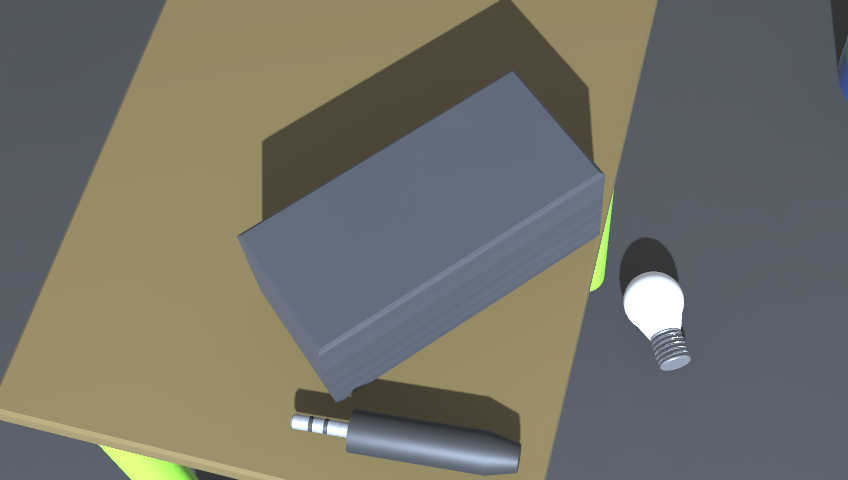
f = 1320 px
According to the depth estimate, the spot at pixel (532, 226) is two hundred ninety-four millimetres from the camera.
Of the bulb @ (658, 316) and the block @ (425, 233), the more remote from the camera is the bulb.
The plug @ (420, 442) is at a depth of two hundred ninety-two millimetres.
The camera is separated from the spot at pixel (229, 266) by three hundred twenty-six millimetres.
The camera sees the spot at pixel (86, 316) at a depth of three hundred twenty-three millimetres.
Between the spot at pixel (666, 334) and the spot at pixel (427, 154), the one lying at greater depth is the spot at pixel (666, 334).
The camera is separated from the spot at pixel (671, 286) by four hundred eighty-two millimetres.
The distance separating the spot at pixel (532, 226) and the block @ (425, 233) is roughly twenty-four millimetres.
